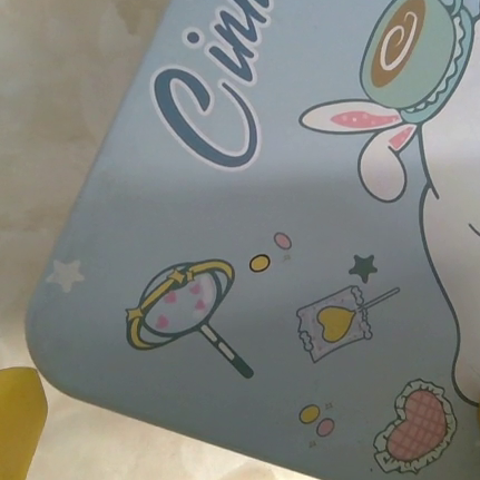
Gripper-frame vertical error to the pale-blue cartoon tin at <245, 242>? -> 1.2in up.
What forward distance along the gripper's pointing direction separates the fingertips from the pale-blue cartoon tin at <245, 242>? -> 0.4in forward.
